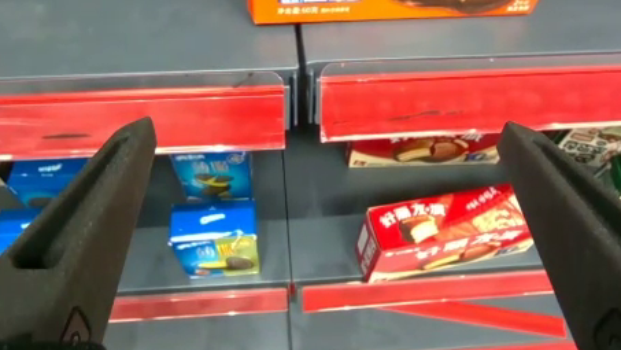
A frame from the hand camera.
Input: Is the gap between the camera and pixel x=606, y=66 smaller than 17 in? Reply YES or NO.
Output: YES
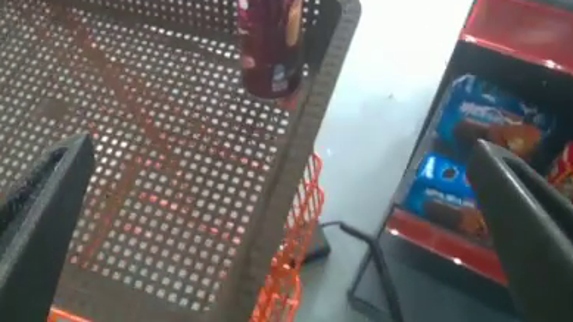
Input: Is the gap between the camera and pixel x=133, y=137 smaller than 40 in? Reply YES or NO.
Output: YES
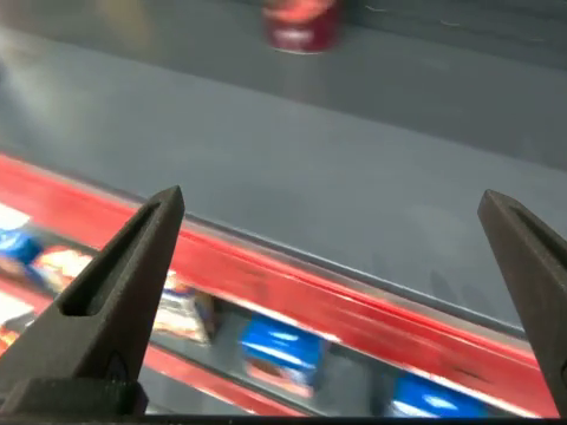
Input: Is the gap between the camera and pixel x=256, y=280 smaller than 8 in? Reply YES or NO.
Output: NO
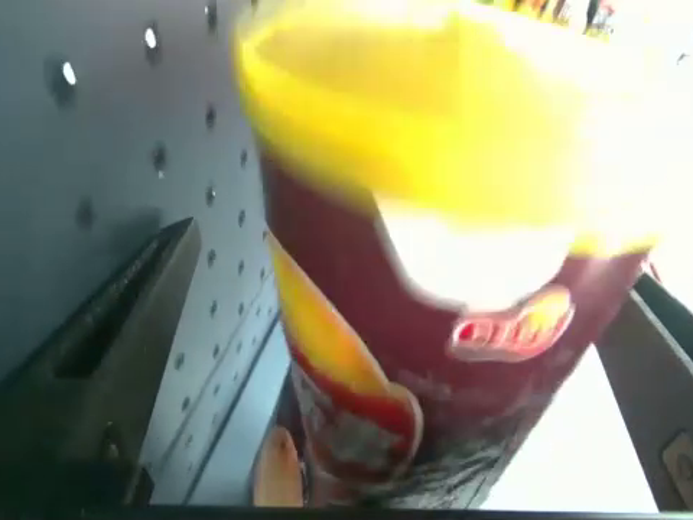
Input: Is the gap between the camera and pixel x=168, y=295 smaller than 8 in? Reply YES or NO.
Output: YES
